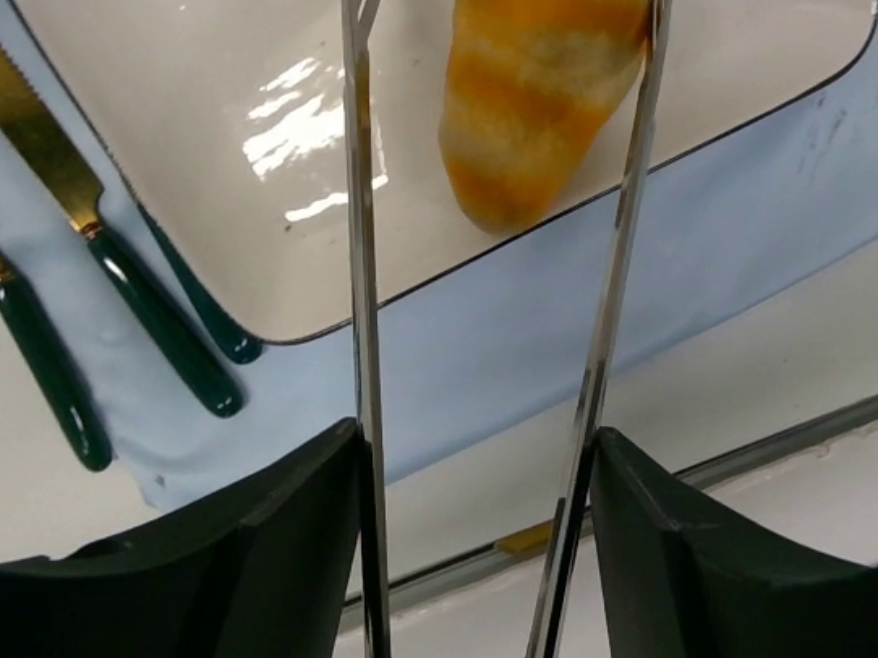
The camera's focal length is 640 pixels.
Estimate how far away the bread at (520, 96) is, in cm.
20.0
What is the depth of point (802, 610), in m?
0.045
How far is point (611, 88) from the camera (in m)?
0.196
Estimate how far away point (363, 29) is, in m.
0.208
